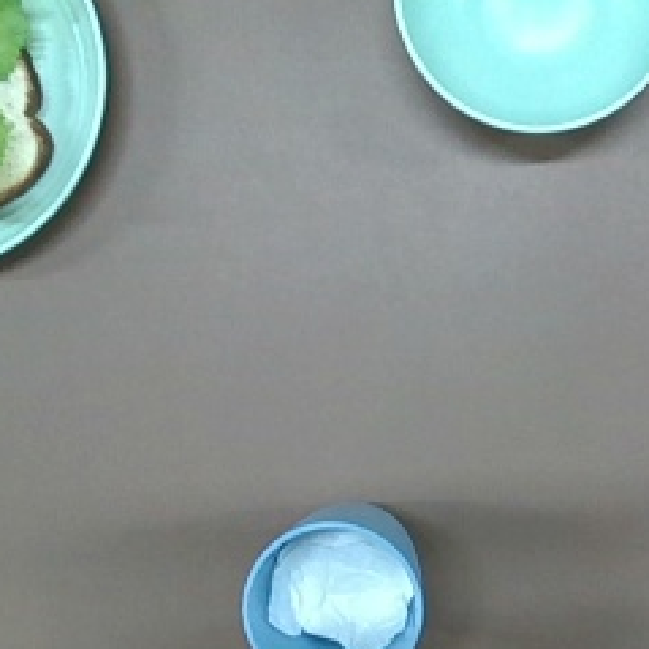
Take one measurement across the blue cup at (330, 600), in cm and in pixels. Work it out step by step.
True size ≈ 8.5 cm
Edge pixels: (243, 600), (422, 600)
Size in pixels = 422 − 243 = 179 px
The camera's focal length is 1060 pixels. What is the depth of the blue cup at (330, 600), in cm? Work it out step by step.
Depth = focal length × true size / size in pixels = 1060 × 8.5 / 179 = 50.3 cm
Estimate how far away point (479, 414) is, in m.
0.553
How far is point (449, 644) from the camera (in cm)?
56.5
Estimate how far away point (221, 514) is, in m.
0.559
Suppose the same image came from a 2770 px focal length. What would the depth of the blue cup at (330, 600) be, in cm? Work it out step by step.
Depth = focal length × true size / size in pixels = 2770 × 8.5 / 179 = 131.5 cm
